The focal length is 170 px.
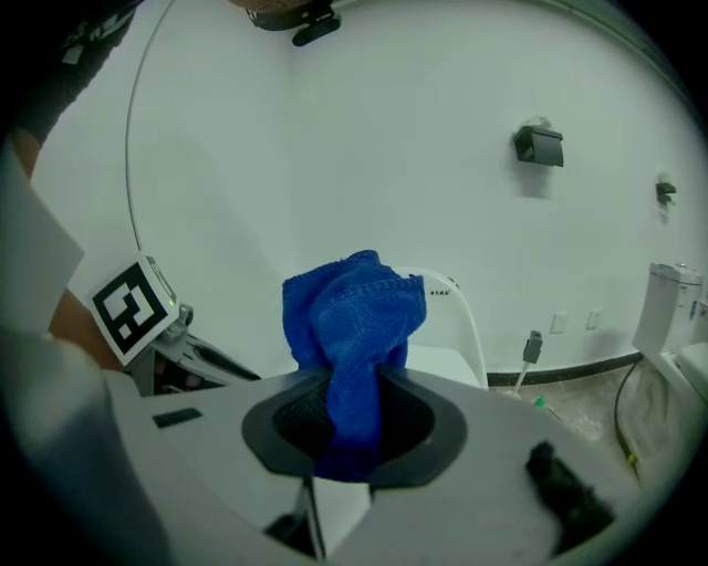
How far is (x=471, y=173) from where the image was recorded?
47.5 centimetres

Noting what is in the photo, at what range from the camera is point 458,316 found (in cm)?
35.6

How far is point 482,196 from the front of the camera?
0.483 m

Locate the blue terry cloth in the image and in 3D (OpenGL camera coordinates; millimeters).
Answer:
[351, 321], at (-3, -21, -88)

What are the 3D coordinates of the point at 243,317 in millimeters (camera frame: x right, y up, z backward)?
(-453, -146, -587)

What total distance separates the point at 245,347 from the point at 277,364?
0.209m

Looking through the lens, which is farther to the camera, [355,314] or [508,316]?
[508,316]

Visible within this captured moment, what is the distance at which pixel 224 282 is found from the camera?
0.515 metres

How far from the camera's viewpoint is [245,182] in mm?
547

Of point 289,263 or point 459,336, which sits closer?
point 459,336

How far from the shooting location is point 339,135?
0.617m

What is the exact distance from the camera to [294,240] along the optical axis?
84.1 centimetres

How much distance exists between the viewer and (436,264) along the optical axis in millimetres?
615

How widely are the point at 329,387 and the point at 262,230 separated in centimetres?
75.7

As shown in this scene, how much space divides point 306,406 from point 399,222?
0.665 meters

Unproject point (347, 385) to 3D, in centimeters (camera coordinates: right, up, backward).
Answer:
(-0.5, -5.3, -7.7)

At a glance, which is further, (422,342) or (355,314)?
(422,342)

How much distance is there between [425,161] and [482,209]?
279 mm
